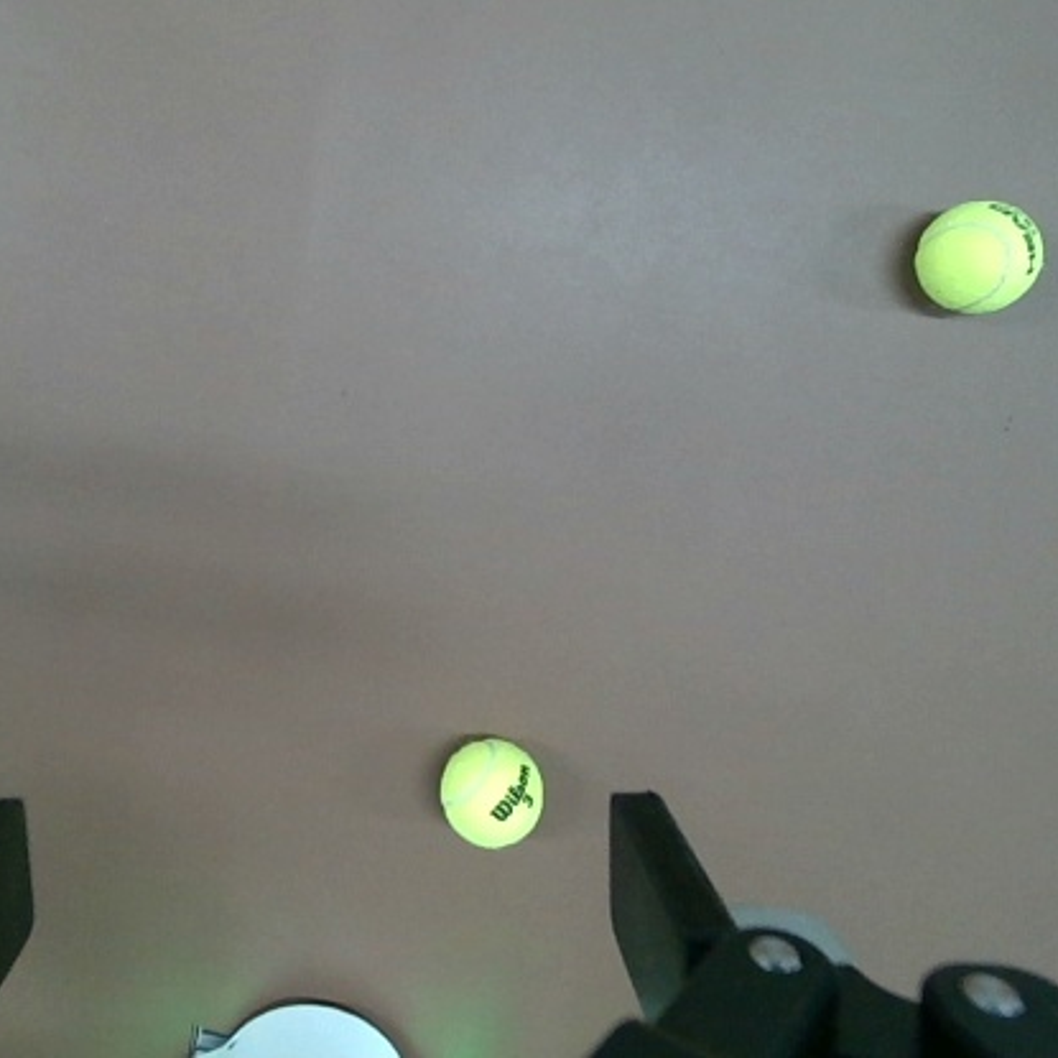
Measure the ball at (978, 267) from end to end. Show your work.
True size ≈ 6.4 cm
Endpoints: (978, 202), (978, 312)
Size in pixels = 312 − 202 = 110 px
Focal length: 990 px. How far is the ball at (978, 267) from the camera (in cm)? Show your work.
Distance from the camera = focal length × true size / size in pixels = 990 × 6.4 / 110 = 57.6 cm
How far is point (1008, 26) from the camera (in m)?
0.605
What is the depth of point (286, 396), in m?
0.663
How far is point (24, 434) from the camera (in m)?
0.676
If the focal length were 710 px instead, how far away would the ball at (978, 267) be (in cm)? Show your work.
Distance from the camera = focal length × true size / size in pixels = 710 × 6.4 / 110 = 41.3 cm
